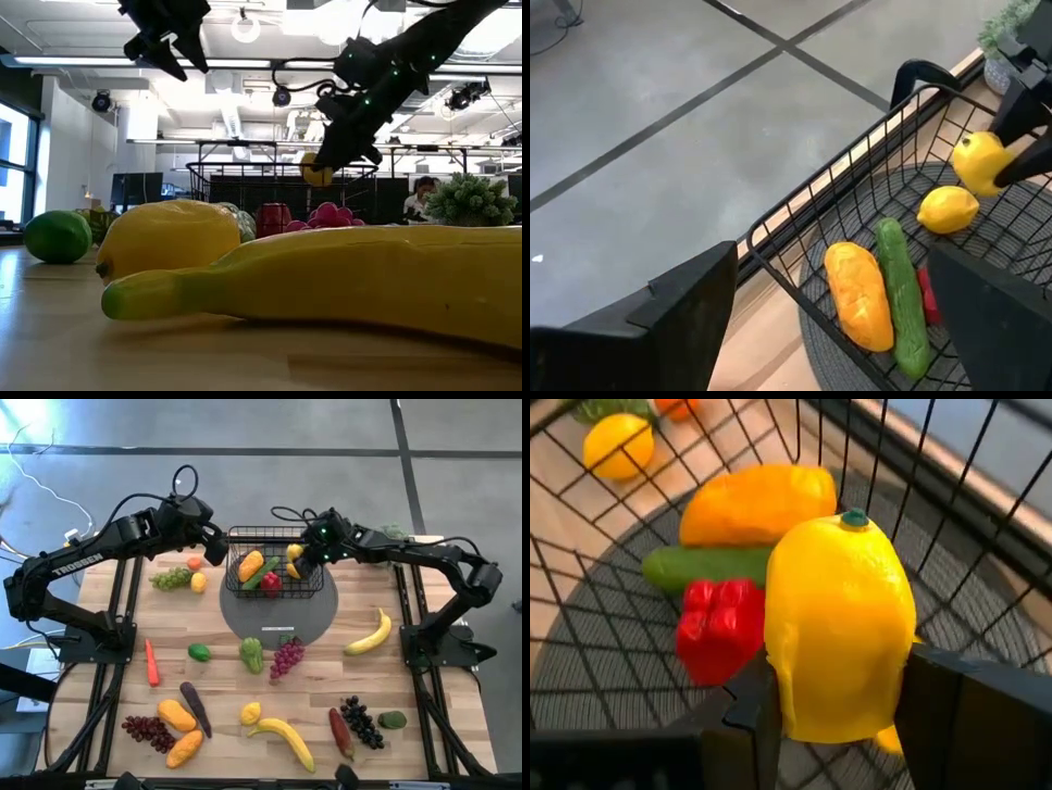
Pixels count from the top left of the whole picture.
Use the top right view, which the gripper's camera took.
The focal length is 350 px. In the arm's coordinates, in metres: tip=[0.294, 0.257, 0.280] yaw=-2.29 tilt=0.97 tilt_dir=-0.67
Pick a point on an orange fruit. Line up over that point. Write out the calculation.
Orange fruit: pixel (857, 295)
Spot straight below the gripper: (841, 386)
Gap right in the picture ≈ 0.020 m
Gap up in the picture ≈ 0.070 m
Picture right, in the arm's axes = (cos(yaw), sin(yaw)) = (cos(-2.29), sin(-2.29)) = (-0.659, -0.752)
Picture up, in the arm's axes = (-sin(yaw), cos(yaw)) = (0.752, -0.659)
Move = gap right × picture right + gap up × picture up = 0.020 × (-0.659, -0.752) + 0.070 × (0.752, -0.659) = (0.039, -0.061) m
Target = tip + move = (0.294, 0.257) + (0.039, -0.061) = (0.333, 0.196) m
Length of the move = √(0.039² + (-0.061)²) = 0.072 m
Already lined up (within 0.02 m)? 0.072 ≥ 0.02, so no
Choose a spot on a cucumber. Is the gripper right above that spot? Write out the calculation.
Cucumber: pixel (903, 297)
Spot straight below the gripper: (841, 386)
Gap right in the picture ≈ 0.065 m
Gap up in the picture ≈ 0.073 m
Picture right, in the arm's axes = (cos(yaw), sin(yaw)) = (cos(-2.29), sin(-2.29)) = (-0.659, -0.752)
Picture up, in the arm's axes = (-sin(yaw), cos(yaw)) = (0.752, -0.659)
Move = gap right × picture right + gap up × picture up = 0.065 × (-0.659, -0.752) + 0.073 × (0.752, -0.659) = (0.012, -0.097) m
Target = tip + move = (0.294, 0.257) + (0.012, -0.097) = (0.306, 0.160) m
Length of the move = √(0.012² + (-0.097)²) = 0.098 m
Lined up (within 0.02 m)? 0.098 ≥ 0.02, so no
